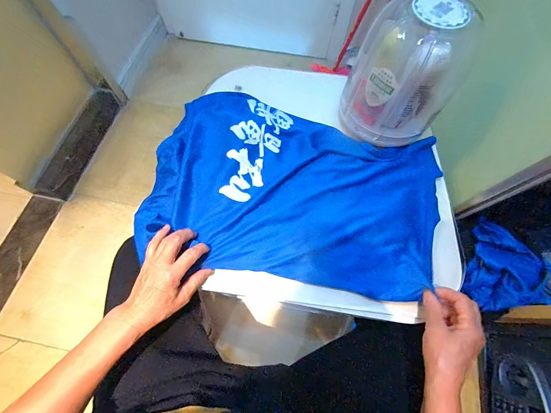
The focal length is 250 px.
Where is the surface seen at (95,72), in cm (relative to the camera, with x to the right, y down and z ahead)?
(-62.1, -46.3, 86.5)

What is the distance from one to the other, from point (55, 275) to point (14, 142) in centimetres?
43.7

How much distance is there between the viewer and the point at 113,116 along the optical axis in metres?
0.966

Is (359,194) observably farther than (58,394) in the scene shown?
Yes

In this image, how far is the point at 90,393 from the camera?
295 millimetres

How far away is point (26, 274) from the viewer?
0.784m

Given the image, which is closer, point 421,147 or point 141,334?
point 141,334

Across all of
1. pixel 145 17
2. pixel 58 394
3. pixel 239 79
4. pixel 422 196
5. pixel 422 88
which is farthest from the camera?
pixel 145 17

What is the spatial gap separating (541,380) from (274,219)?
1.579ft

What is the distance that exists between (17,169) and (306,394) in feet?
3.470

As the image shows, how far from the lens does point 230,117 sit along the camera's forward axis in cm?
47.1

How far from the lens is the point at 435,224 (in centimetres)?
44.3

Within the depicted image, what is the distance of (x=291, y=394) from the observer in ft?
1.413

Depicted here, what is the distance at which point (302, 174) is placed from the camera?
1.506ft

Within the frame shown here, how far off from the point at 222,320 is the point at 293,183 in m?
0.552

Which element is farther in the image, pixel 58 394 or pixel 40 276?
pixel 40 276

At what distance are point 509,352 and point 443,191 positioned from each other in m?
0.299

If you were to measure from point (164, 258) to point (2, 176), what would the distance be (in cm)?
86.3

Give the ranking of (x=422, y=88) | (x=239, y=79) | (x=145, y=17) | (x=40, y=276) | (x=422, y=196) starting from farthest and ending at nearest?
(x=145, y=17), (x=40, y=276), (x=239, y=79), (x=422, y=196), (x=422, y=88)

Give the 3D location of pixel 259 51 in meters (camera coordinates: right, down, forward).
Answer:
(-0.077, -0.752, 1.217)

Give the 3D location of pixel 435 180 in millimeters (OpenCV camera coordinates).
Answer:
(306, -49, 479)

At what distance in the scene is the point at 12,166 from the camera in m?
0.784

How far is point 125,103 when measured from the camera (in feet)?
3.215
